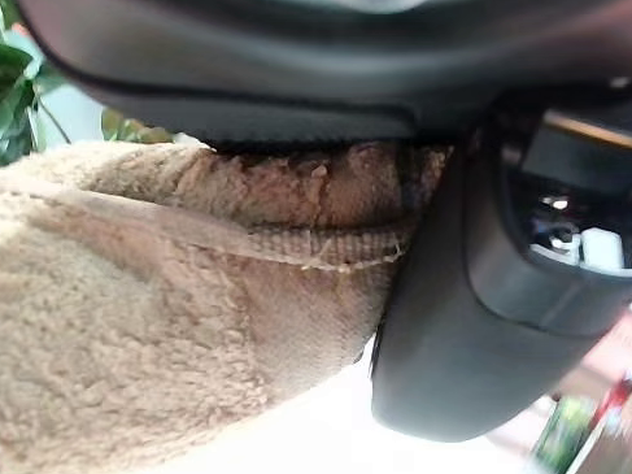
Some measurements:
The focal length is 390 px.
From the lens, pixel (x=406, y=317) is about 7.6 cm away.
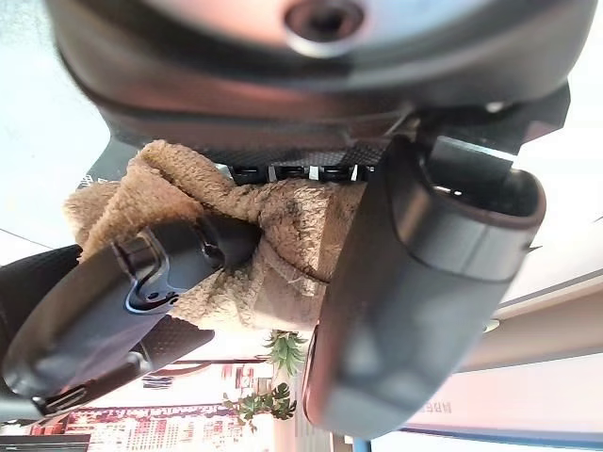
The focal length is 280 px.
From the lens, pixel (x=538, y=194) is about 6.2 cm away.
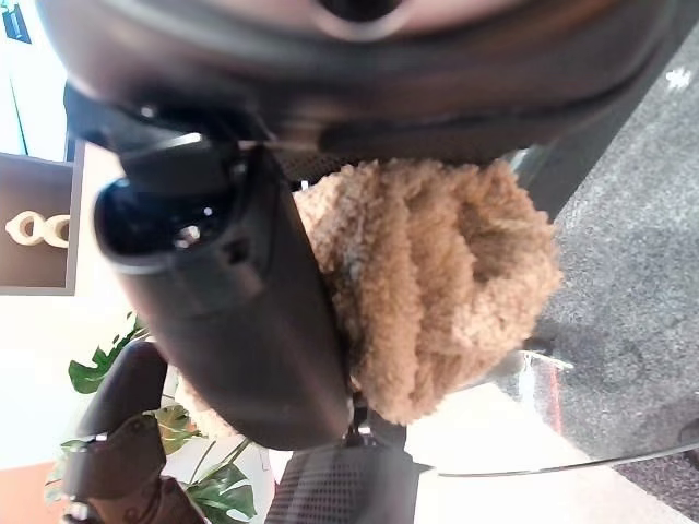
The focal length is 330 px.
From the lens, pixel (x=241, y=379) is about 8.1 cm away.
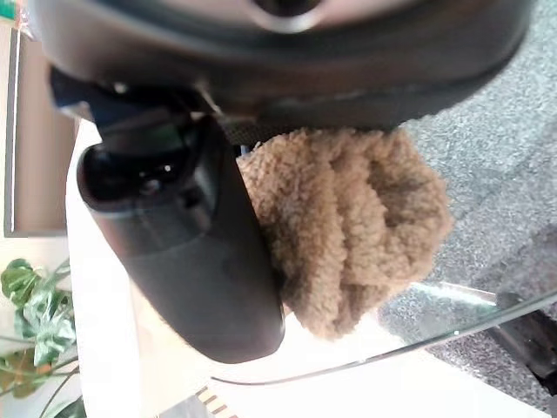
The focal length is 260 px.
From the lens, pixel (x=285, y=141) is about 7.2 cm away.
